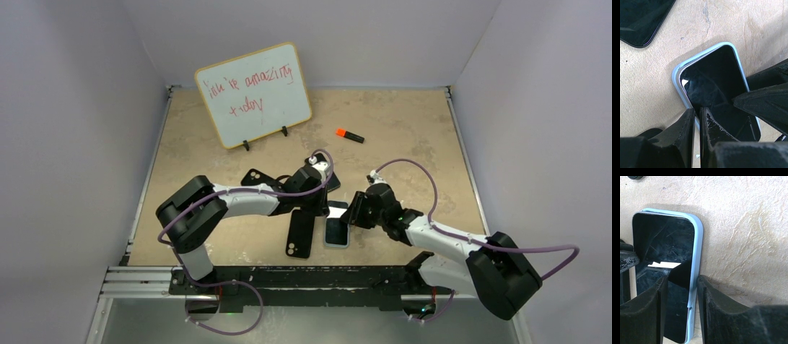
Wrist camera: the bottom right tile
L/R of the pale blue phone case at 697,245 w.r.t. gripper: right
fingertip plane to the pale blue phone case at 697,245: 0.4 inches
